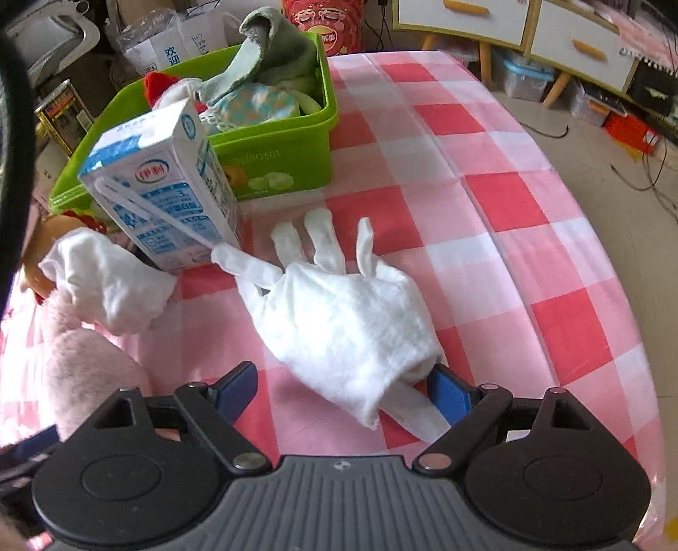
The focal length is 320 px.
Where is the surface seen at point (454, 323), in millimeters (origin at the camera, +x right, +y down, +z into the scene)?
(64, 17, 171)

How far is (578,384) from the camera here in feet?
0.48

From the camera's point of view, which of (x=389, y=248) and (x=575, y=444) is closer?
(x=575, y=444)

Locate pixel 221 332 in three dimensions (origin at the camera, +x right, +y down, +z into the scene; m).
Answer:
(-0.071, 0.022, 0.179)

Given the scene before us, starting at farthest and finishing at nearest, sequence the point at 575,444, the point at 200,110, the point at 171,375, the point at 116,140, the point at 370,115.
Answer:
the point at 370,115
the point at 200,110
the point at 171,375
the point at 116,140
the point at 575,444

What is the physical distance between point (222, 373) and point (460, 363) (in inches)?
5.23

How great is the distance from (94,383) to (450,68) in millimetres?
463

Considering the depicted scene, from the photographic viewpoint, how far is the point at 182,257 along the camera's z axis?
186 millimetres

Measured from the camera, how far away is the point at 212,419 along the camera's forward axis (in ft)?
0.23

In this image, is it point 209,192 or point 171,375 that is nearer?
point 209,192

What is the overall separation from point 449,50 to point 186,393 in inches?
41.97

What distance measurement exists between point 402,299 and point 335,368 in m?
0.04

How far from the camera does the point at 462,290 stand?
179 mm

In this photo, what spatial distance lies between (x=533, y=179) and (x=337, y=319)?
0.698 feet

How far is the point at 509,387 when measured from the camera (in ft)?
0.50

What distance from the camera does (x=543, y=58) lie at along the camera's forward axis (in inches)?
22.71

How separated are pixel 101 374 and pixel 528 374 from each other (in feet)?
0.74

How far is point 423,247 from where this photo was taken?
0.635 ft

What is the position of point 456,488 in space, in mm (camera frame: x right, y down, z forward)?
(21, 36, 48)

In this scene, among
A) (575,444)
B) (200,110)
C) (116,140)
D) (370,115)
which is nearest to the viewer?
(575,444)

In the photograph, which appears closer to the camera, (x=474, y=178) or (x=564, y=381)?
(x=564, y=381)

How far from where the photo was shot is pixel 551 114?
0.73 metres

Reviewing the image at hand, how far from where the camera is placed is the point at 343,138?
0.811ft
